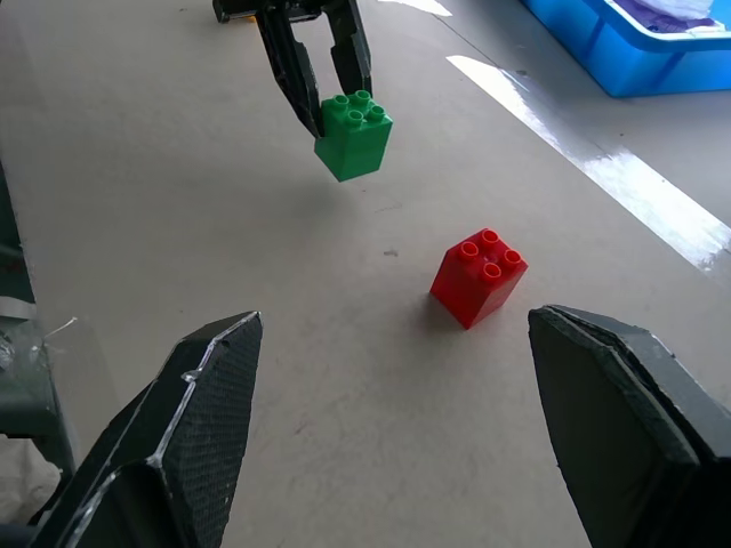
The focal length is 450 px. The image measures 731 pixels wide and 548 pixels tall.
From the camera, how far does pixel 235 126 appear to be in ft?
0.983

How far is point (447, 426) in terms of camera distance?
199 millimetres

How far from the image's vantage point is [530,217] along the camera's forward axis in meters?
0.280

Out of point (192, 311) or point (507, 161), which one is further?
point (507, 161)

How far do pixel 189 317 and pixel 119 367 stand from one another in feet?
0.120

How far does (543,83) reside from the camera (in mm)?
376

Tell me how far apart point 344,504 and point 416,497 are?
0.029 metres

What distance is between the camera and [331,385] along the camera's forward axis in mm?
204

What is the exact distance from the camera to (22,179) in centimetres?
25.3

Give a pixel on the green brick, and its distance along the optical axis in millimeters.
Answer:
[353, 135], 234 millimeters

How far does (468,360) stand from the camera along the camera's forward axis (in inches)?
8.63

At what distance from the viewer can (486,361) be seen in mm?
220

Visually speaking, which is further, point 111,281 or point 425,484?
point 111,281

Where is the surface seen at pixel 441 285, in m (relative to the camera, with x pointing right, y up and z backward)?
(0.042, -0.005, -0.230)

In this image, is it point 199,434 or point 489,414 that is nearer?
point 199,434

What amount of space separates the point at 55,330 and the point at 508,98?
34.5 centimetres

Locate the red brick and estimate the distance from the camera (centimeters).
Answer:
(480, 274), 20.8 centimeters

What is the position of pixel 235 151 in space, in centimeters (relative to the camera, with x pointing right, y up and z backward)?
(-7.9, 7.9, -28.6)

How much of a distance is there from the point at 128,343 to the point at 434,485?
0.490 feet
